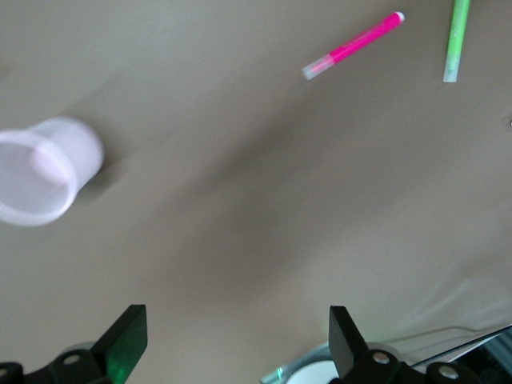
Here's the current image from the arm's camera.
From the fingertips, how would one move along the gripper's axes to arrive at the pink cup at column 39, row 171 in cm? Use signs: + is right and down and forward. (-25.4, -7.3, 21.3)
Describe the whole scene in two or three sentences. A pale cup lies on its side at the left of a plain greyish-beige surface, with a pink marker and a green marker near the top. Two dark gripper fingers reach in from the bottom edge, and part of a teal and white object shows between and beside them.
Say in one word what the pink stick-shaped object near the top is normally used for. Drawing
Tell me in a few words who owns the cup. Can't tell from the photo.
